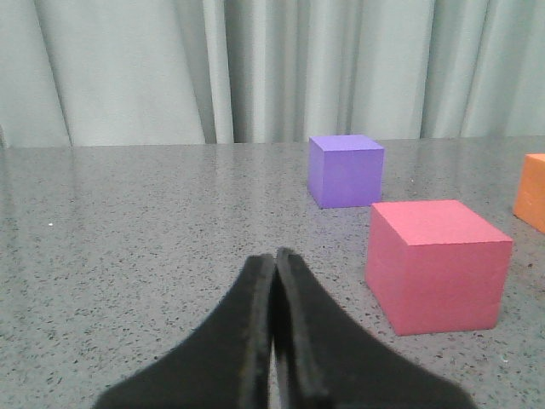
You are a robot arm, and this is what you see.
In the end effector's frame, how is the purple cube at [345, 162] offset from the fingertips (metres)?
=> 0.074 m to the right / 0.047 m down / 0.289 m forward
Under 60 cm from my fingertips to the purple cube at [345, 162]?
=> Yes
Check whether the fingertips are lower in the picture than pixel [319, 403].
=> No
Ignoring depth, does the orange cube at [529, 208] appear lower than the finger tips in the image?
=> No
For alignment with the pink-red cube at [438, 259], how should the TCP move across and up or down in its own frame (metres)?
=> 0.093 m to the right / 0.047 m down
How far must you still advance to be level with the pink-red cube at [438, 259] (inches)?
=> 4.1 in
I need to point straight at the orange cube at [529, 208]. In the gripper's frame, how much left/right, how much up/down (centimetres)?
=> 23.8 cm to the right / 8.2 cm down
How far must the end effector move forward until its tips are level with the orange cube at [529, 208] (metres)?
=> 0.255 m
